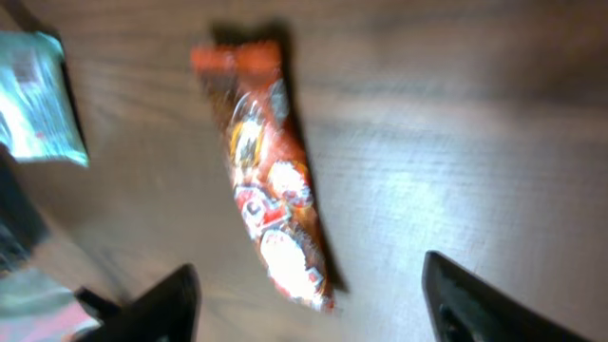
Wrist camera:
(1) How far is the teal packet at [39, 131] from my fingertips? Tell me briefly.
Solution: The gap from the gripper tips to the teal packet at [39, 131] is around 27.7cm.
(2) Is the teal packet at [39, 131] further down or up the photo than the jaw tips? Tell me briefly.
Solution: The teal packet at [39, 131] is further up in the photo.
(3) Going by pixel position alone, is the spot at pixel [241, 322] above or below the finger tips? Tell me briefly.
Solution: In the photo, the spot at pixel [241, 322] is below the finger tips.
